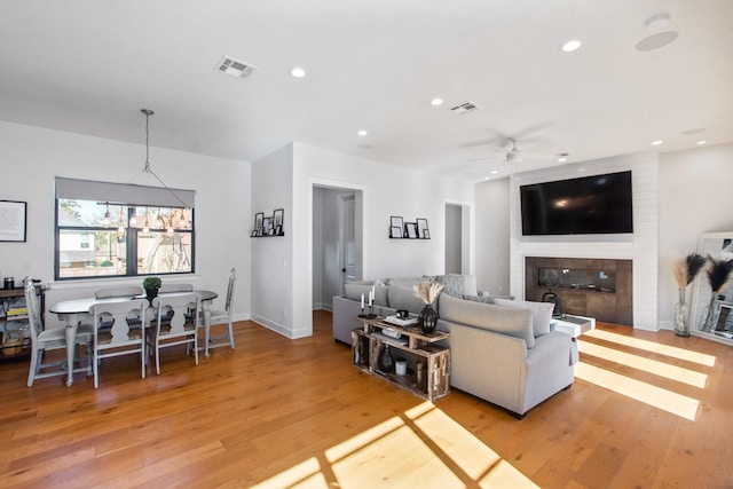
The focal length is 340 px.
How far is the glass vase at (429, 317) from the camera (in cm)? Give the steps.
Edge pixels: (430, 304), (426, 333)
Real span ≈ 27.8 cm
Span in pixels = √((430 − 426)² + (333 − 304)²) = 29 px
Depth = focal length × real span / span in pixels = 340 × 27.8 / 29 = 325.9 cm
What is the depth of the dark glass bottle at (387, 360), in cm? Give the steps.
Edge pixels: (387, 344), (386, 373)
Real span ≈ 30.6 cm
Span in pixels = √((387 − 386)² + (373 − 344)²) = 29 px
Depth = focal length × real span / span in pixels = 340 × 30.6 / 29 = 358.8 cm
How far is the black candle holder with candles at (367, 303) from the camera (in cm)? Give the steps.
Edge pixels: (371, 286), (373, 319)
Real span ≈ 37.6 cm
Span in pixels = √((373 − 371)² + (319 − 286)²) = 33 px
Depth = focal length × real span / span in pixels = 340 × 37.6 / 33 = 387.4 cm
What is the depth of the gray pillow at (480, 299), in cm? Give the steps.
Edge pixels: (462, 296), (493, 301)
Real span ≈ 33.7 cm
Span in pixels = √((493 − 462)² + (301 − 296)²) = 31 px
Depth = focal length × real span / span in pixels = 340 × 33.7 / 31 = 369.6 cm
